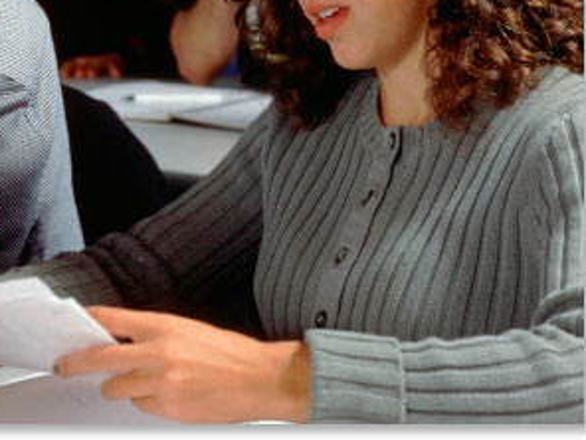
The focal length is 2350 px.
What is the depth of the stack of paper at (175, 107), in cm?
225.3
